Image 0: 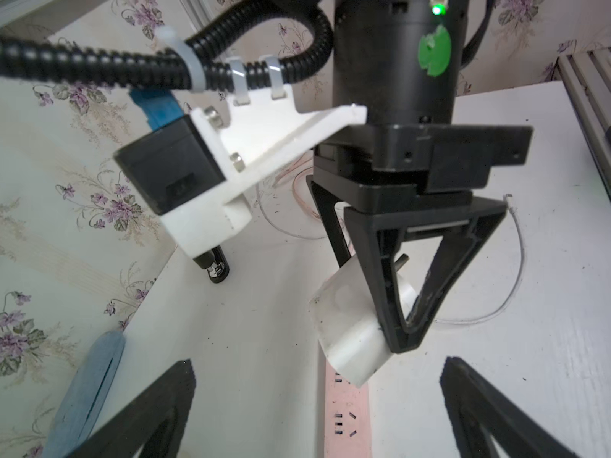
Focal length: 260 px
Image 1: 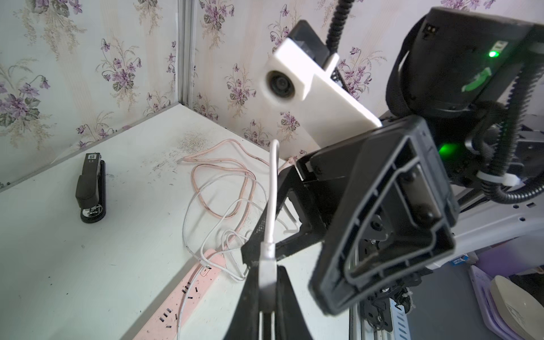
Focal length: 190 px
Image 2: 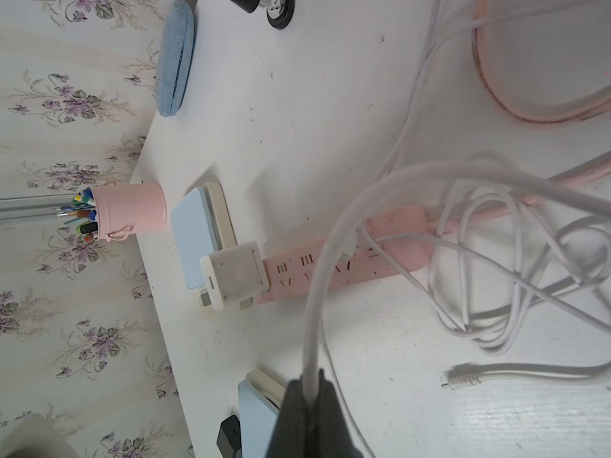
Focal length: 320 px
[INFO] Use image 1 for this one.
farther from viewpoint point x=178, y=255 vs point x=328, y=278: Point x=178, y=255.
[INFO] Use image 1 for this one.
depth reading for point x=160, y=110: 0.687 m.
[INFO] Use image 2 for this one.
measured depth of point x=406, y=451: 0.290 m.
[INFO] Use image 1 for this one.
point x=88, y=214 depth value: 0.363 m.
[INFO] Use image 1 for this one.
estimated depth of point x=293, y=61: 0.111 m.
